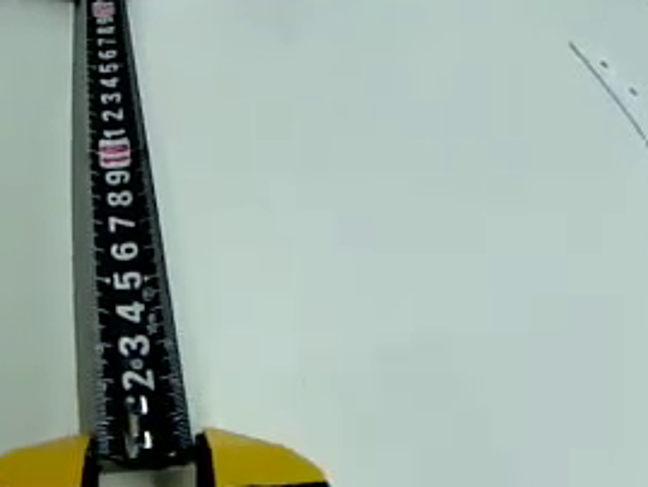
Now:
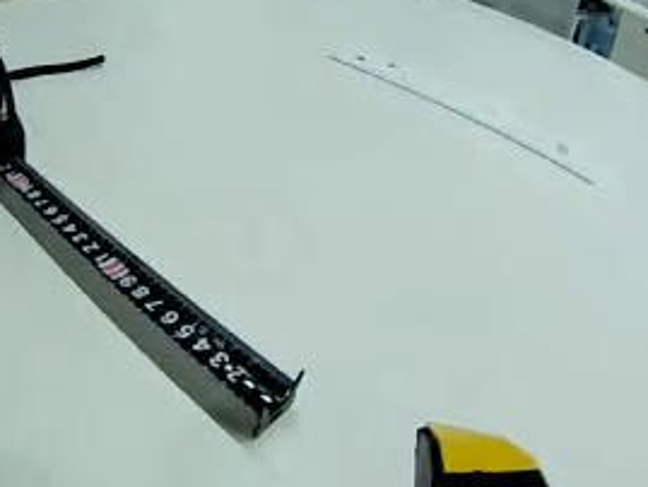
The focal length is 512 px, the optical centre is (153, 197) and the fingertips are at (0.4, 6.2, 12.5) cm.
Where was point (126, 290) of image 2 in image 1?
[105, 188]
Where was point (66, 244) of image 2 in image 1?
[87, 101]
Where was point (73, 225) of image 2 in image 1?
[116, 80]
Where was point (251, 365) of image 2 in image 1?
[162, 377]
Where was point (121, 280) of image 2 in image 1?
[111, 173]
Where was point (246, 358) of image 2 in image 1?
[165, 365]
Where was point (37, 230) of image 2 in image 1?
[78, 71]
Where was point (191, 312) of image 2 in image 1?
[153, 258]
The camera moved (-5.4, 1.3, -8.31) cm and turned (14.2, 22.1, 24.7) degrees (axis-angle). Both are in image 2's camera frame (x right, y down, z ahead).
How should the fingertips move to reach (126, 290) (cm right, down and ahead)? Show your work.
Same point in image 1: (105, 188)
Lens distortion: small
With the camera's turn undone = (105, 188) rotated by (-14.2, -22.1, -24.7) degrees = (-82, 393)
Shift in x = -82 − 126 = -208 px
Pixels from centre = -82 − 153 = -235 px
Depth = (focal length × move right − pixels from centre × move ahead) / shift = (512 × (-5.4) − (-235) × (-8.31)) / (-208) = (-2764.8 − 1952.85) / (-208) = -4717.65 / (-208) = 22.7 cm
Right of the camera = (x − centre x) × depth / focal length = (126 − 153) × 22.7 / 512 = -1.2 cm
Down from the camera = (y − centre y) × depth / focal length = (290 − 197) × 22.7 / 512 = 4.1 cm
Offset = (right, down, depth) − fingertips = (-1.2, 4.1, 22.7) − (0.4, 6.2, 12.5) = (-1.6, -2.1, 10.2) cm
If I closed now, would that point be between the fingertips? no
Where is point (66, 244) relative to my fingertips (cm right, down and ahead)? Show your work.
Same point in image 1: (87, 101)
Lens distortion: small
With the camera's turn undone = (87, 101) rotated by (-14.2, -22.1, -24.7) degrees = (-141, 310)
Shift in x = -141 − 66 = -207 px
Pixels from centre = -141 − 153 = -294 px
Depth = (focal length × move right − pixels from centre × move ahead) / shift = (512 × (-5.4) − (-294) × (-8.31)) / (-207) = (-2764.8 − 2443.14) / (-207) = -5207.94 / (-207) = 25.2 cm
Right of the camera = (x − centre x) × depth / focal length = (66 − 153) × 25.2 / 512 = -4.3 cm
Down from the camera = (y − centre y) × depth / focal length = (244 − 197) × 25.2 / 512 = 2.3 cm
Offset = (right, down, depth) − fingertips = (-4.3, 2.3, 25.2) − (0.4, 6.2, 12.5) = (-4.7, -3.9, 12.7) cm
If I closed now, would that point be between the fingertips? no
